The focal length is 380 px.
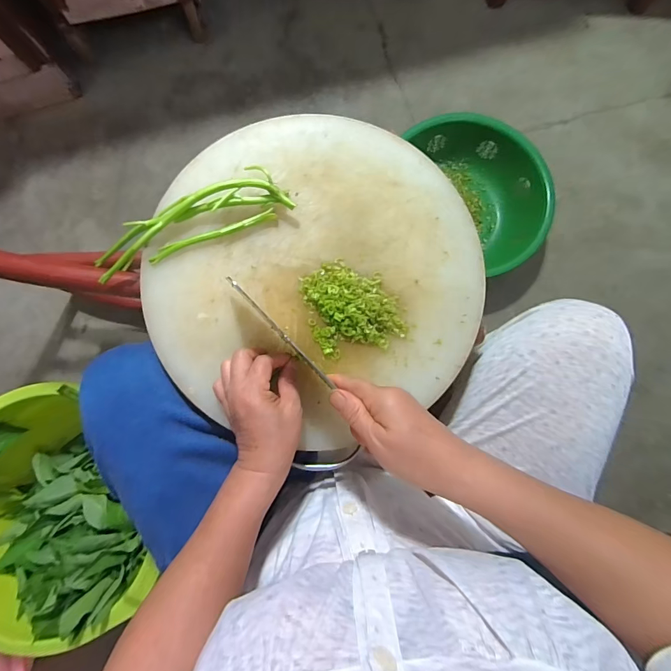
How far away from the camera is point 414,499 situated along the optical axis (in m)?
0.411

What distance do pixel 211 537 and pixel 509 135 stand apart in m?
0.851

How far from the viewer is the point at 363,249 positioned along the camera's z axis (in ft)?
1.395

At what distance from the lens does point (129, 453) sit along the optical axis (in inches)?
15.48

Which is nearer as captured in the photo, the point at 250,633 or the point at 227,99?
the point at 250,633

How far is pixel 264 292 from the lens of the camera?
417 mm

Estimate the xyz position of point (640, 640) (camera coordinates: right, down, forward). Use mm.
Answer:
(192, 192, 273)

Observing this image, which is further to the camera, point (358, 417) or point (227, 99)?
point (227, 99)

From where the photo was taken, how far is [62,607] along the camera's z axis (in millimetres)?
580

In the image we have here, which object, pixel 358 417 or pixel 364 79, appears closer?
pixel 358 417

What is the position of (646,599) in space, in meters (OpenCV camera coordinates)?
(0.193, 0.164, 0.268)

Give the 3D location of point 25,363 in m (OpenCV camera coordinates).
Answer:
(-0.678, 0.058, 0.786)

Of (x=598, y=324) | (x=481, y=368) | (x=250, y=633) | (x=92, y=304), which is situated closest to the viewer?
(x=250, y=633)

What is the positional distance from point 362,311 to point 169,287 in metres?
0.211

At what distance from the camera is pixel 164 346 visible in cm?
39.9

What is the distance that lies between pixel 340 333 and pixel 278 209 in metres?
0.156

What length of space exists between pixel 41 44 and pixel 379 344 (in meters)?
0.920

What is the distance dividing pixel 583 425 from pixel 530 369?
69 mm

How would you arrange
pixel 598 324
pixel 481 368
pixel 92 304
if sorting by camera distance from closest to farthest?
pixel 598 324
pixel 481 368
pixel 92 304

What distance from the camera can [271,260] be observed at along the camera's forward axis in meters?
0.418

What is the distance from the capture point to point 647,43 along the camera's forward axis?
0.848 meters

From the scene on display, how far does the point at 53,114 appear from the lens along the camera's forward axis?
2.675 feet

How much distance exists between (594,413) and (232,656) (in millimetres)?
374
